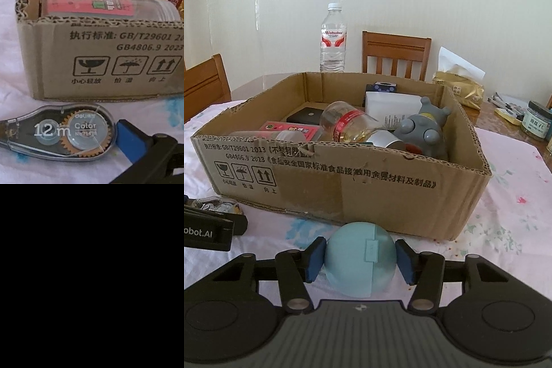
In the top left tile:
For this image, determine the depth of the cardboard box located at (145, 61). (Unit: mm) Roughly is fine. -> 133 mm
What distance separates the point at (117, 115) from the camera in mm? Roughly is fine. -> 164 mm
farther from camera: the point at (136, 92) or the point at (72, 47)? -> the point at (136, 92)
Guess how far the point at (109, 107) is from the lens. (Unit: mm) Roughly is fine. -> 166 mm
Distance of the point at (83, 130) from the lens in mm? Roughly is fine. -> 139 mm
What's the depth of the point at (69, 97) in this frame in mm? Roughly is fine. -> 159 mm
From this vantage point, how far off is the point at (15, 112) in mm? Roughly is fine. -> 153 mm
Distance between the cardboard box located at (145, 61) and the point at (136, 92) please
(Unit: mm) Roughly is fine. -> 34 mm
